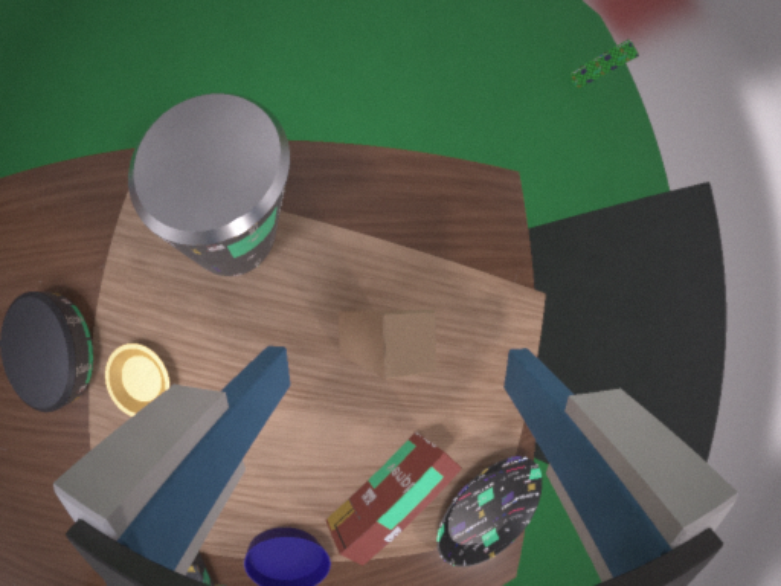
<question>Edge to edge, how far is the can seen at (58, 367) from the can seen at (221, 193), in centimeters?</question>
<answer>Around 10 centimetres.</answer>
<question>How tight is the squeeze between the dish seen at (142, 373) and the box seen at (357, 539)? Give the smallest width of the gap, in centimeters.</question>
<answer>Around 16 centimetres.</answer>
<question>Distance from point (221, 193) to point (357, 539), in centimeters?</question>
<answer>Around 23 centimetres.</answer>
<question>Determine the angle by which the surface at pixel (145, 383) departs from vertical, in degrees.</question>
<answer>Around 90°.</answer>
